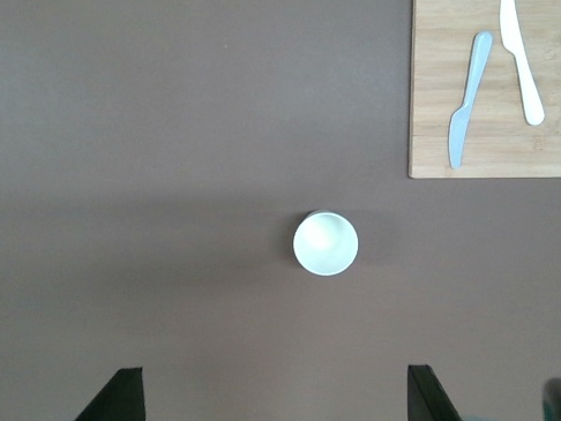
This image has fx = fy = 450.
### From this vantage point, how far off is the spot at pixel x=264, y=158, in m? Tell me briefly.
Around 0.60 metres.

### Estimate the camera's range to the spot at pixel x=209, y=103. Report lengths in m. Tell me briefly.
Depth: 0.59 metres.

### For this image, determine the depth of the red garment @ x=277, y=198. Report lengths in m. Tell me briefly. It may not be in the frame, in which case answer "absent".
absent

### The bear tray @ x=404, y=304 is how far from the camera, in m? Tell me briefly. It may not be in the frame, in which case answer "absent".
absent

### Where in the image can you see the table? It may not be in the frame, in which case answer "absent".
x=277, y=385

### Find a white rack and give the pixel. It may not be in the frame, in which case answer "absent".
absent

